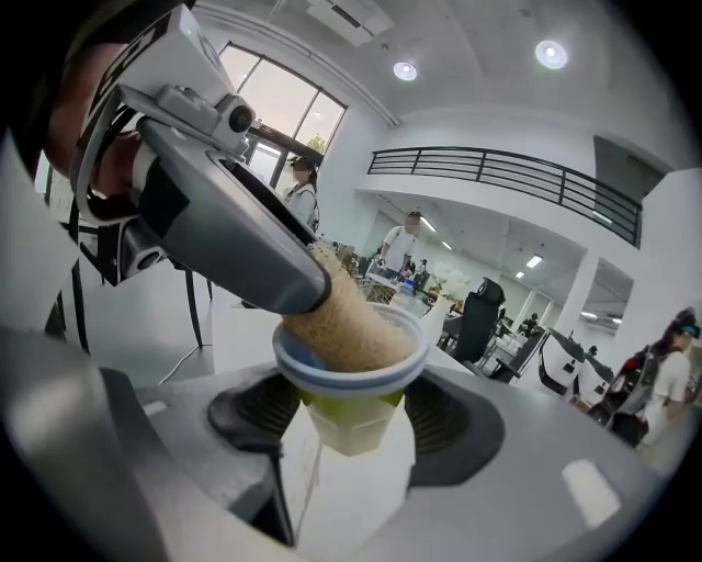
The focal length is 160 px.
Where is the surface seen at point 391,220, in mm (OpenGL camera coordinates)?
(1357, 2112, -5526)

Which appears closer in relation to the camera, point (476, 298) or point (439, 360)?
point (439, 360)

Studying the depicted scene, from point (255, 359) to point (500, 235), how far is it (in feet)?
15.193

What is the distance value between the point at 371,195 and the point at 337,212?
49.47 inches

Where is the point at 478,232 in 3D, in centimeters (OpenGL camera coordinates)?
(329.7, 125.6, -361.0)

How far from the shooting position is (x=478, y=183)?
7.217 feet

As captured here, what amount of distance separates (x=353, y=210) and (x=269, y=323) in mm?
4717

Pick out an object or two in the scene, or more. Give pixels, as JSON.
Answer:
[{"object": "small cup", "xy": [349, 385]}]

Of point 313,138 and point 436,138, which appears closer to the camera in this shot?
point 436,138

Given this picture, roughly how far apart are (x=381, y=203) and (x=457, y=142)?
283.3cm

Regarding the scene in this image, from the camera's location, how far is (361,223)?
4934 millimetres

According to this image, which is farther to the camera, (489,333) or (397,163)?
(397,163)

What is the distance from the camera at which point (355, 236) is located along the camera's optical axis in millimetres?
5035

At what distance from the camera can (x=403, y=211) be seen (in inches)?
216.93

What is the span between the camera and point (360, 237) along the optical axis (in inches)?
202.70

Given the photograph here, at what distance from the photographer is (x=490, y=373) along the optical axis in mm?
1993

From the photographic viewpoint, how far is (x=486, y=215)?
8.807 feet

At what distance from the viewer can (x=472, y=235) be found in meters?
4.039
